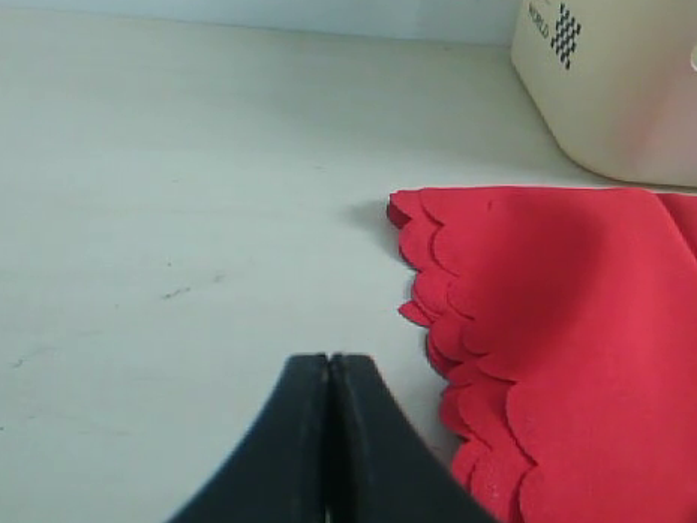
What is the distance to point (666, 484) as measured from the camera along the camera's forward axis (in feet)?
1.03

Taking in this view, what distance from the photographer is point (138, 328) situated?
0.35 metres

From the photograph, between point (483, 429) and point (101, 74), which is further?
point (101, 74)

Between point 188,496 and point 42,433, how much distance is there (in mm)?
66

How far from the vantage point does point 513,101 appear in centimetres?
59.0

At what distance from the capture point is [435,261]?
410mm

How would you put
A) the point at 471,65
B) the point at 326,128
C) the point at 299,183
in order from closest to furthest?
the point at 299,183 < the point at 326,128 < the point at 471,65

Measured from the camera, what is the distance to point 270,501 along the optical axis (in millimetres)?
77

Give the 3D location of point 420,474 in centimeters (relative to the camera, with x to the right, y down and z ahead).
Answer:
(0.8, 2.3, 8.3)

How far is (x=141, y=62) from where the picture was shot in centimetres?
56.5

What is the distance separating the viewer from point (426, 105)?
22.26 inches

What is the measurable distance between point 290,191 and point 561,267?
16.6cm

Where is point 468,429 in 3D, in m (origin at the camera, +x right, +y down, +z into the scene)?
(0.051, 0.071, 0.322)

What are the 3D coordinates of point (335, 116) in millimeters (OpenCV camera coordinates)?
(-10, -107, 535)

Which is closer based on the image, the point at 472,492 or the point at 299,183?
the point at 472,492

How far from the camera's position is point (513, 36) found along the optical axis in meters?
0.62

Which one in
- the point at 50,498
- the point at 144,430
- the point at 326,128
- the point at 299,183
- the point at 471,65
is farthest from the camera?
the point at 471,65

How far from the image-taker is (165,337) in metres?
0.35

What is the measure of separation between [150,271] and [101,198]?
0.238ft

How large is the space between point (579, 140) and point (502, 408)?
0.849 ft

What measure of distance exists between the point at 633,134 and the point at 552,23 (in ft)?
0.38

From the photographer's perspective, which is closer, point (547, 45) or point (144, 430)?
point (144, 430)
